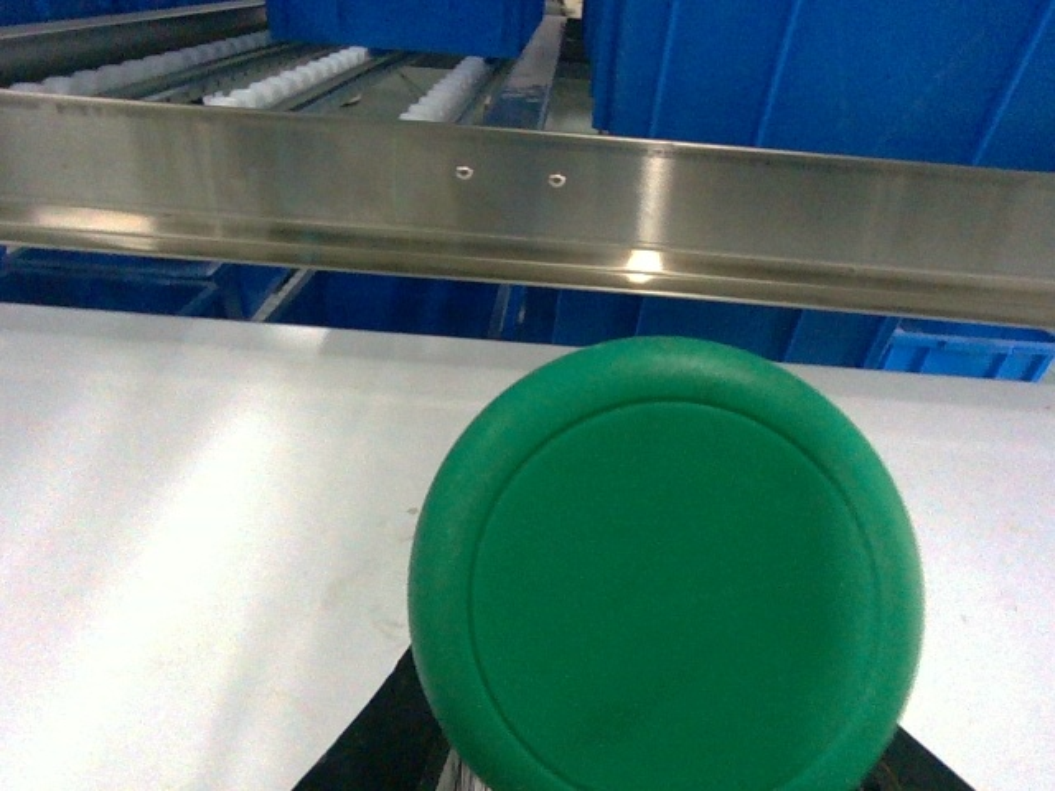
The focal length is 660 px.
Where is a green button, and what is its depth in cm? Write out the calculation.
Position in the image: (668, 569)
Endpoints: (409, 564), (920, 564)
Apparent size = 920 - 409 = 511 px
Physical size ≈ 5.0 cm
Distance = focal length · physical size / apparent size = 660 · 5.0 / 511 = 6.5 cm
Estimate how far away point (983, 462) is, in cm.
46.2
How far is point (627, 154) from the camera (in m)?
0.376
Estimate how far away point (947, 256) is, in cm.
40.8
